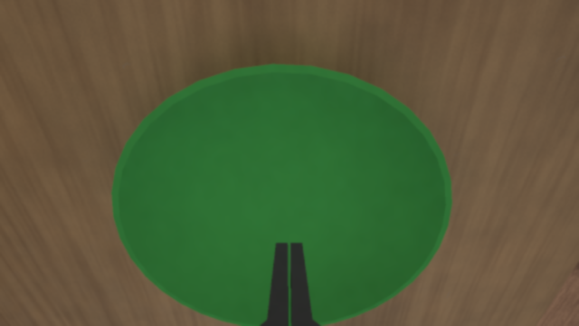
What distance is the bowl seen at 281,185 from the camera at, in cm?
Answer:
Around 17.0 cm.
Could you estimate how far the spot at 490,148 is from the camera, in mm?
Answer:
The depth is 165 mm.
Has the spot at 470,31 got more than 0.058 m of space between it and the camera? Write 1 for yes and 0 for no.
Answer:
1
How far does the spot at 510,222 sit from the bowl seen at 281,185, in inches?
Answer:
About 5.7 in apart.
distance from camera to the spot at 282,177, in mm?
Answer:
Estimated at 168 mm.
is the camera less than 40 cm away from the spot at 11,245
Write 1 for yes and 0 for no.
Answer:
1
